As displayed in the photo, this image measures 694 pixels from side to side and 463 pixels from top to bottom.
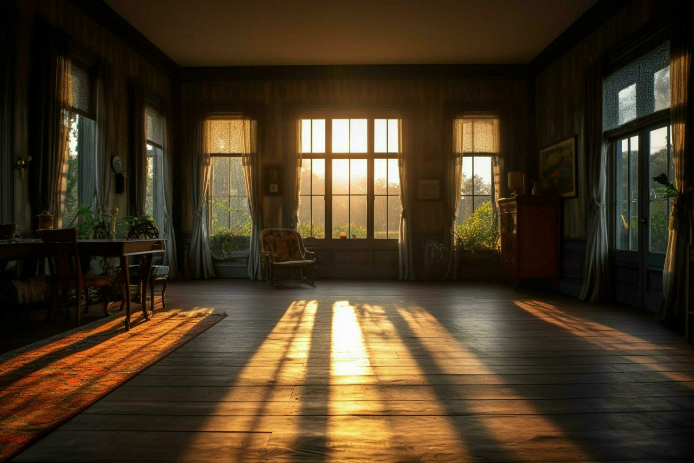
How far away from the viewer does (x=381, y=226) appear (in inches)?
362

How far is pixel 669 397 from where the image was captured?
105 inches

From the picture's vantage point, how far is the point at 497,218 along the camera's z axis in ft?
29.2

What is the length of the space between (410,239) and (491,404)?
21.2 ft

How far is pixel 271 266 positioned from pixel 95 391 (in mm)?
5115

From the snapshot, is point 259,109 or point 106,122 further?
point 259,109

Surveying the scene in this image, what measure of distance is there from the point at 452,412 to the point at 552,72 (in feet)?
23.7

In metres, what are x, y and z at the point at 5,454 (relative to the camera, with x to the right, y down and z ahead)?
(-1.33, 0.87, 1.94)

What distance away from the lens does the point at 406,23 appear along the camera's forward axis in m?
7.12

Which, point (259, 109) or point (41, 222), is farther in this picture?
point (259, 109)

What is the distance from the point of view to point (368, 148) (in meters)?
9.22

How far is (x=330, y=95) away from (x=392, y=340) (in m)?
6.10

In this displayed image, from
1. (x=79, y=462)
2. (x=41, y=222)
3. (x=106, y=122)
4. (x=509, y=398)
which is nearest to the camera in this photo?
(x=79, y=462)

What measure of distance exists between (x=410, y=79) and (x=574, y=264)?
170 inches

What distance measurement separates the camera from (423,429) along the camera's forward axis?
2.24 m

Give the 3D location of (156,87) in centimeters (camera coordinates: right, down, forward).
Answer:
(-322, -244, 848)

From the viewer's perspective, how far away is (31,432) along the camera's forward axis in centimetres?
216

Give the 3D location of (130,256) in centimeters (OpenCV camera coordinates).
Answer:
(-325, 38, 751)

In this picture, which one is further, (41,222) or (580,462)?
(41,222)

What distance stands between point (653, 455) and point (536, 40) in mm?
7138

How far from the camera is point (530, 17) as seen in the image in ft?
22.7

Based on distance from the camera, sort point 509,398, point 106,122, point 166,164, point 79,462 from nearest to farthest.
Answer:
point 79,462 < point 509,398 < point 106,122 < point 166,164

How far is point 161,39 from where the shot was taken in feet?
25.6
